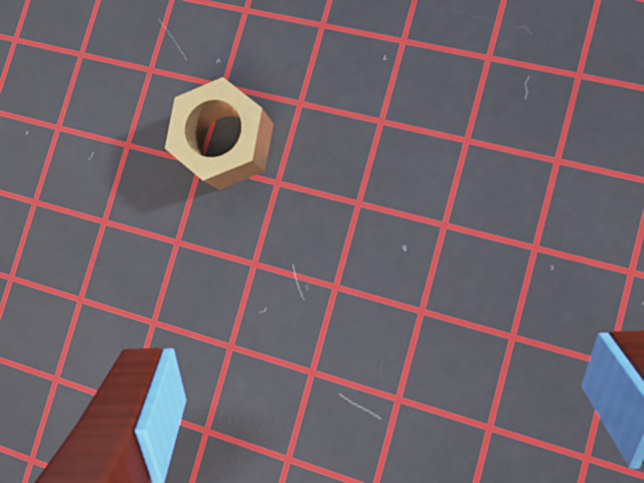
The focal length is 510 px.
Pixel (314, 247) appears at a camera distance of 14.9 cm.
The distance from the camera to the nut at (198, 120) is 15.0 cm.
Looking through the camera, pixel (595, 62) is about 14.3 cm away.
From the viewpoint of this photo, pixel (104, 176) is 16.1 cm away.
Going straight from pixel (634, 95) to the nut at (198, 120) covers 12.2 cm.
